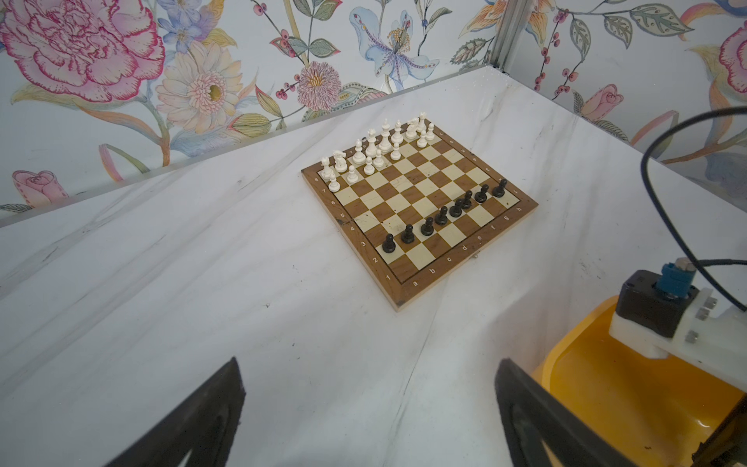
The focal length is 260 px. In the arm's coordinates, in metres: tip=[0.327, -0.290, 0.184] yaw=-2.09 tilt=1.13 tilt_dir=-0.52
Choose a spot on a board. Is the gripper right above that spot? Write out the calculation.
Board: pixel (420, 210)
Where the gripper would land: (368, 420)
Gap right in the picture ≈ 0.071 m
Gap up in the picture ≈ 0.213 m
Picture right, in the arm's axes = (cos(yaw), sin(yaw)) = (cos(-2.09), sin(-2.09)) = (-0.496, -0.868)
Picture up, in the arm's axes = (-sin(yaw), cos(yaw)) = (0.868, -0.496)
Move = gap right × picture right + gap up × picture up = 0.071 × (-0.496, -0.868) + 0.213 × (0.868, -0.496) = (0.150, -0.167) m
New position = tip + move = (0.327, -0.290) + (0.150, -0.167) = (0.477, -0.457) m
Length of the move = √(0.150² + (-0.167)²) = 0.224 m
Lined up (within 0.02 m)? 0.224 ≥ 0.02, so no
